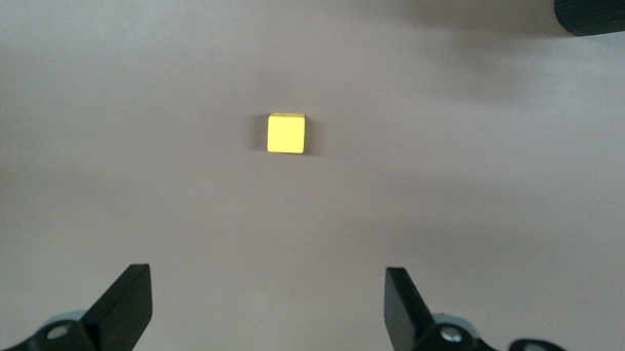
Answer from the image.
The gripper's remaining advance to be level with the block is 0.383 metres.
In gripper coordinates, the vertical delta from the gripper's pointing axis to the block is 0.013 metres up.
